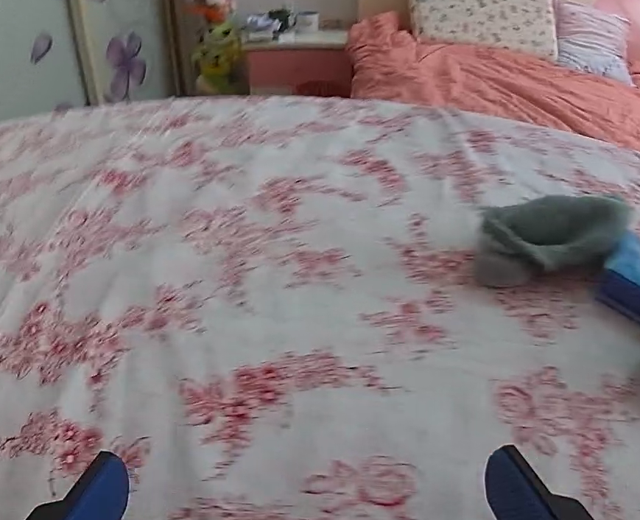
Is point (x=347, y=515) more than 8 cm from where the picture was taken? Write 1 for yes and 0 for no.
1
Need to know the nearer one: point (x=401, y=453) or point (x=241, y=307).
point (x=401, y=453)
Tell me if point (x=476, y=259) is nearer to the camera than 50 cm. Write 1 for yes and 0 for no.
1
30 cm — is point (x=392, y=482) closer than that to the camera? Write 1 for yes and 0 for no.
1
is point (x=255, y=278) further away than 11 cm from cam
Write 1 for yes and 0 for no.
1
